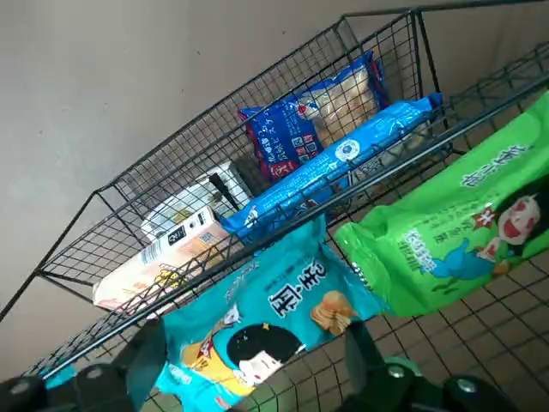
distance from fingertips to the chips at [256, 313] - 2.4 centimeters
